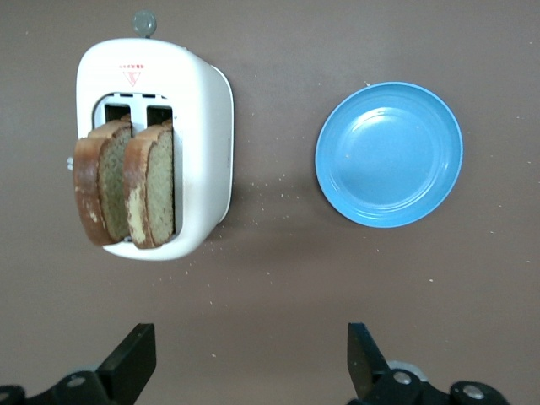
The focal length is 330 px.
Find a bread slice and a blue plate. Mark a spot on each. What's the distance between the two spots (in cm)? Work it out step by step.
Bread slice: at (98, 158), depth ≈ 25.5 cm
Blue plate: at (389, 153), depth ≈ 46.2 cm
Offset in the image plane ≈ 30.4 cm
Depth offset = 46.2 - 25.5 = 20.7 cm
Total distance = √(offset in the image plane² + depth offset²) = √(30.4² + 20.7²) = 36.8 cm
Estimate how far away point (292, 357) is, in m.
0.554
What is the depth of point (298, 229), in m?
0.500
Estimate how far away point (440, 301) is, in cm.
51.9
